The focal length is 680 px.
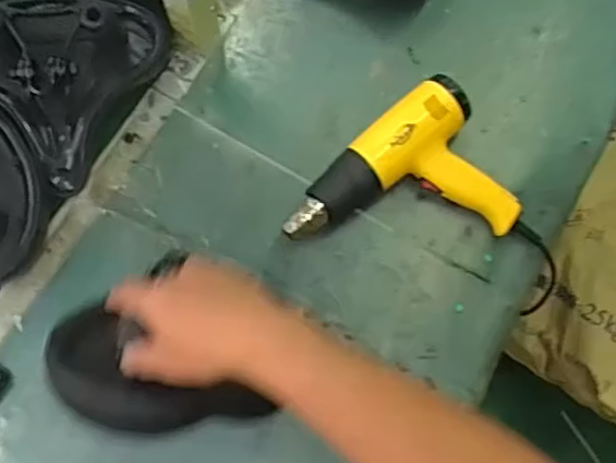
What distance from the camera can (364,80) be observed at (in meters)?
0.89

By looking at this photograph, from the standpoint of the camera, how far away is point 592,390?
1182 millimetres

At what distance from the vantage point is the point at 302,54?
35.40 inches

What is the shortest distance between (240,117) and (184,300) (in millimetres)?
399

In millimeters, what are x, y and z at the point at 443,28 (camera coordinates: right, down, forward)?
(180, -270, 902)

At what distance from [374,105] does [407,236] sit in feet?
0.59

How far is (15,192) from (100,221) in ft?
0.32

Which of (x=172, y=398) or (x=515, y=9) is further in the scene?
(x=515, y=9)

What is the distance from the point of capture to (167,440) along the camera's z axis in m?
0.76

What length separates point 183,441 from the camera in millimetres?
760

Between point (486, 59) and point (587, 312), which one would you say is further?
point (587, 312)

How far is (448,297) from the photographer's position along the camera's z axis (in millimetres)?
806

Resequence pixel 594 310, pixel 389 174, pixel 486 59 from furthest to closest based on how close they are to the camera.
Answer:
pixel 594 310 > pixel 486 59 > pixel 389 174

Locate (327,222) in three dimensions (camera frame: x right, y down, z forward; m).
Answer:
(0.023, -0.011, 0.795)

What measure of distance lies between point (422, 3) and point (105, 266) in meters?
0.53

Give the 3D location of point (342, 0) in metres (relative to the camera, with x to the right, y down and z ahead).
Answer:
(0.047, -0.311, 0.919)

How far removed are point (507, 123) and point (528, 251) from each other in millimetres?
176

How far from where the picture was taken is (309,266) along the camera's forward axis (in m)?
0.82

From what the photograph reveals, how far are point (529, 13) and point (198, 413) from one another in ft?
2.19

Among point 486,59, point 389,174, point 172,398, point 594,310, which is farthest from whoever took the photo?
point 594,310

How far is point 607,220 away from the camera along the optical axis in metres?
1.18

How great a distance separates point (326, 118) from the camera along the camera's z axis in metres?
0.88

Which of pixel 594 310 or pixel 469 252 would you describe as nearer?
pixel 469 252
